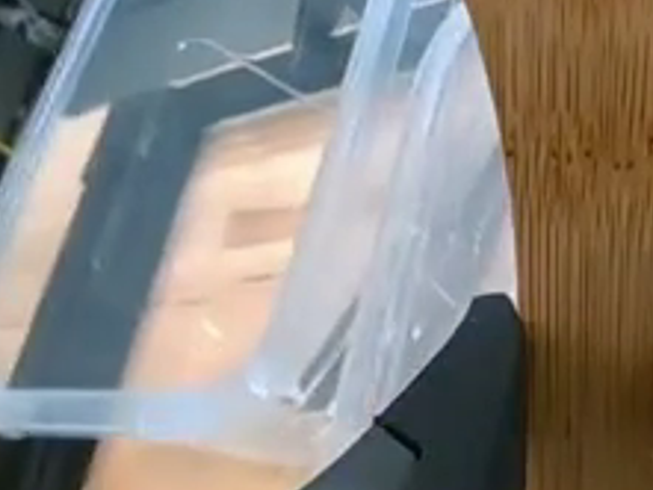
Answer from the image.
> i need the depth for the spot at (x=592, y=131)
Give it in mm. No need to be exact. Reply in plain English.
The distance from the camera to the spot at (x=592, y=131) is 88 mm.
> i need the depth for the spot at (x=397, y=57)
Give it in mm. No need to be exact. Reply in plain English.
The distance from the camera to the spot at (x=397, y=57) is 279 mm.
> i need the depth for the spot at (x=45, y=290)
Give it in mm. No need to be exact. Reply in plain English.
The distance from the camera to the spot at (x=45, y=290) is 608 mm.
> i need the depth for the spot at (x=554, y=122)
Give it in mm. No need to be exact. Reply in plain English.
The distance from the camera to the spot at (x=554, y=122) is 89 mm.
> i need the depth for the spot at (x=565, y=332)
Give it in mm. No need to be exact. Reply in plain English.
The distance from the camera to the spot at (x=565, y=332) is 93 mm.
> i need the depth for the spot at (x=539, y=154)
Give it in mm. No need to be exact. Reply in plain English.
The distance from the camera to the spot at (x=539, y=154) is 90 mm.
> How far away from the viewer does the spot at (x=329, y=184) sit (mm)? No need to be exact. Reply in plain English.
The spot at (x=329, y=184) appears at a camera distance of 265 mm.
